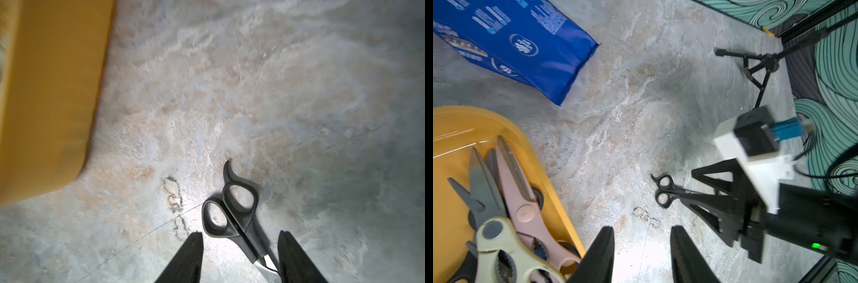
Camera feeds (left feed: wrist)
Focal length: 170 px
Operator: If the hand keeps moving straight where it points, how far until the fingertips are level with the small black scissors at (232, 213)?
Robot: ~1.5 inches
